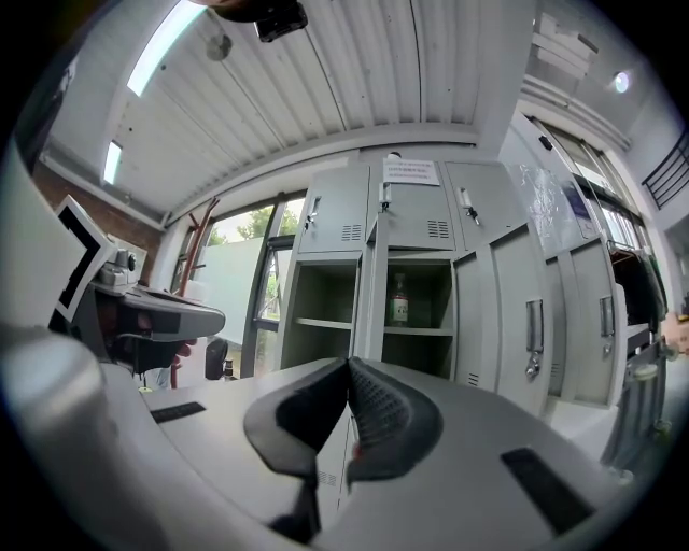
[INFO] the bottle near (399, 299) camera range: 22 inches
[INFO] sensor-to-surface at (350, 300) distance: 34 inches
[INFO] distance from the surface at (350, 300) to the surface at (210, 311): 29 inches
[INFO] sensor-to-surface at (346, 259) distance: 22 inches
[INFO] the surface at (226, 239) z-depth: 85 inches
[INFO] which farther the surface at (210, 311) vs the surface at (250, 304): the surface at (250, 304)
